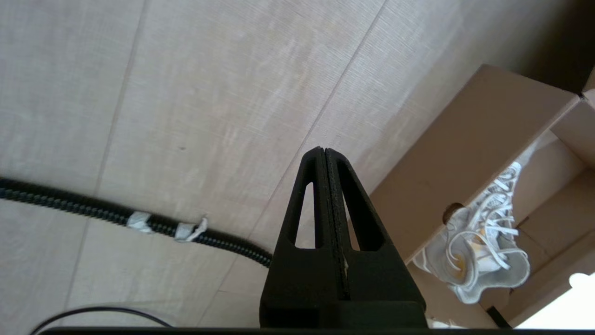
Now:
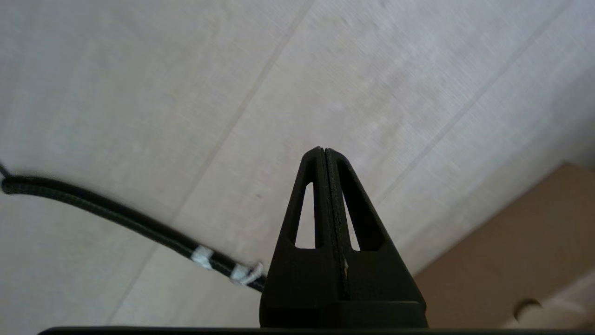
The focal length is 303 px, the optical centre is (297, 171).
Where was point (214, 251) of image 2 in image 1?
[151, 214]
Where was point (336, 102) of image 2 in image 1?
[237, 29]
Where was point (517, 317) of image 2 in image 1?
[445, 221]
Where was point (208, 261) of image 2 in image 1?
[146, 225]
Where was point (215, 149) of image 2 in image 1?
[119, 104]
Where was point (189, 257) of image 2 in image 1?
[125, 224]
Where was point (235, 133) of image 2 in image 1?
[135, 82]
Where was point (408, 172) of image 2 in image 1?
[333, 97]
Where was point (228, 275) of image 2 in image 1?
[172, 235]
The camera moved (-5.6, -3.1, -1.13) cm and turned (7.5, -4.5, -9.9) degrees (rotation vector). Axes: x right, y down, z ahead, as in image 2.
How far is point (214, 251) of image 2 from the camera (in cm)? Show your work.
Match in image 1: (151, 214)
Lens distortion: small
Without the rotation = (151, 214) rotated by (-7.5, 4.5, 9.9) degrees = (168, 229)
Parallax in x = 168 - 214 = -46 px
Pixels from centre = 168 - 297 = -129 px
Depth = (focal length · move right - pixels from centre · move ahead) / parallax = (303 · (-5.6) - (-129) · (-1.13)) / (-46) = (-1696.8 - 145.77) / (-46) = -1842.57 / (-46) = 40.1 cm
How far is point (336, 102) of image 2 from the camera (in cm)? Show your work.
Match in image 1: (237, 29)
Lens distortion: small
Without the rotation = (237, 29) rotated by (-7.5, 4.5, 9.9) degrees = (284, 70)
Parallax in x = 284 - 336 = -52 px
Pixels from centre = 284 - 297 = -13 px
Depth = (focal length · move right - pixels from centre · move ahead) / parallax = (303 · (-5.6) - (-13) · (-1.13)) / (-52) = (-1696.8 - 14.69) / (-52) = -1711.49 / (-52) = 32.9 cm
